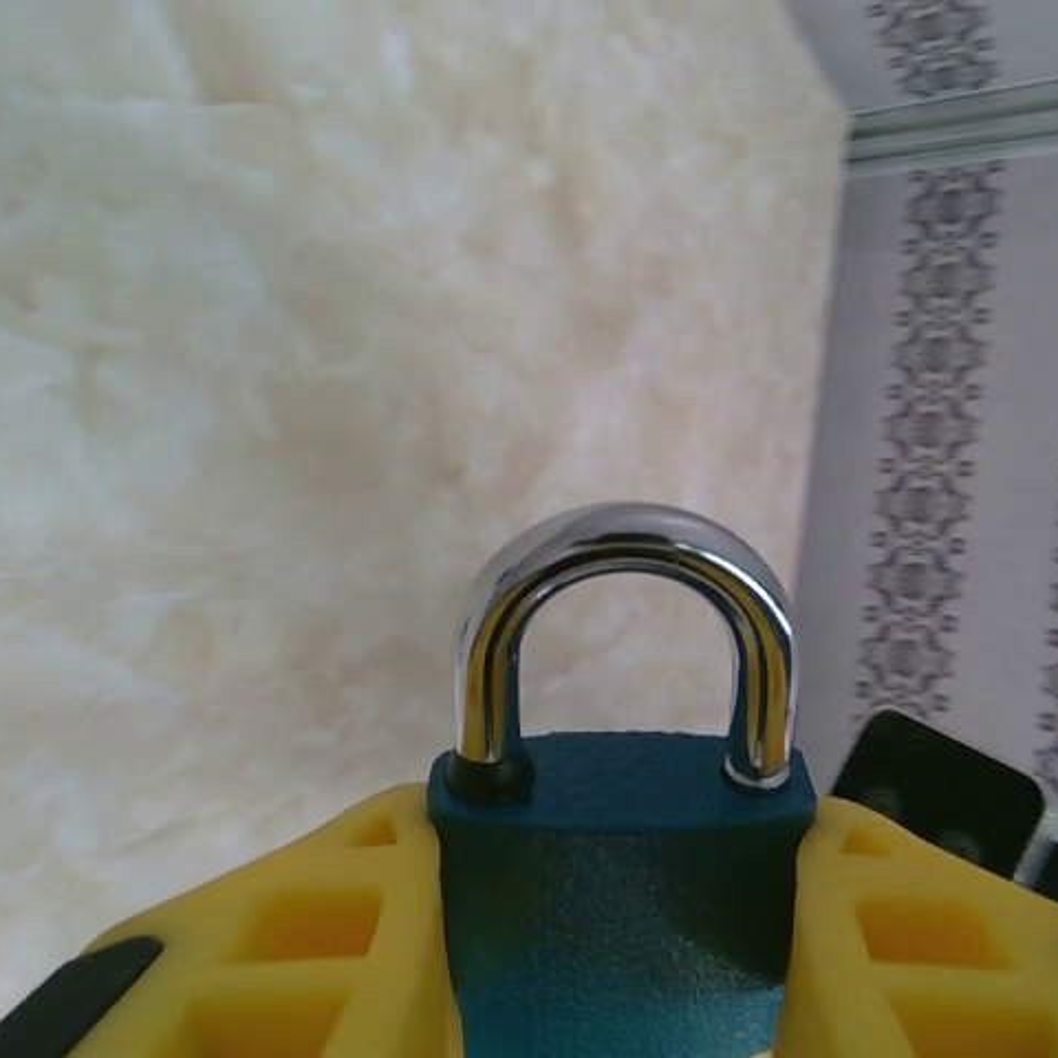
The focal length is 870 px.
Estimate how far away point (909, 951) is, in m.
0.068
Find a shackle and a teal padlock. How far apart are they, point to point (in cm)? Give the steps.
Shackle: pixel (609, 538), depth ≈ 7.2 cm
Teal padlock: pixel (618, 865), depth ≈ 7.8 cm
Offset across the image ≈ 2.9 cm
Depth offset = 7.8 − 7.2 = 0.6 cm
Total distance = √(offset across the image² + depth offset²) = √(2.9² + 0.6²) = 3.0 cm
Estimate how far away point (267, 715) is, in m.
0.263
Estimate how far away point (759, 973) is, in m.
0.061
